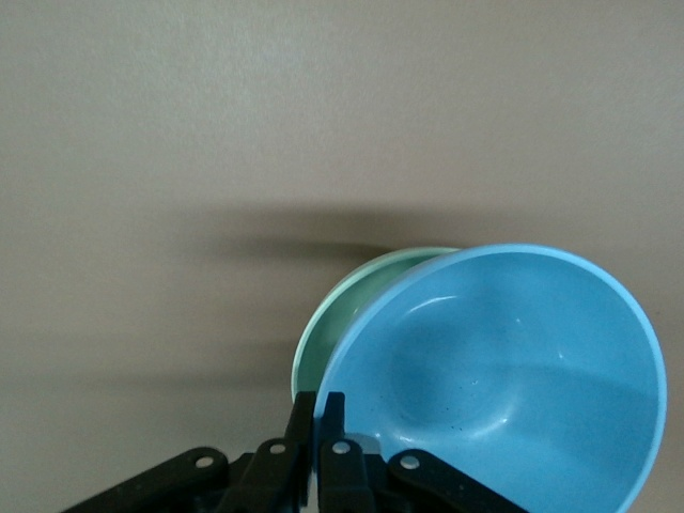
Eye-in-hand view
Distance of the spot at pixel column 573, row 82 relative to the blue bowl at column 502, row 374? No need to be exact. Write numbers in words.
one hundred sixty-two millimetres
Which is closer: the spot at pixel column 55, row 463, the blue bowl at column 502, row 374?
the blue bowl at column 502, row 374
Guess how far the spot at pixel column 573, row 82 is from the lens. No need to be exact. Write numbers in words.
two hundred twenty-four millimetres
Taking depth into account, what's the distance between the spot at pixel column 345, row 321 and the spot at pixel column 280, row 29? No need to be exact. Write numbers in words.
one hundred forty-eight millimetres
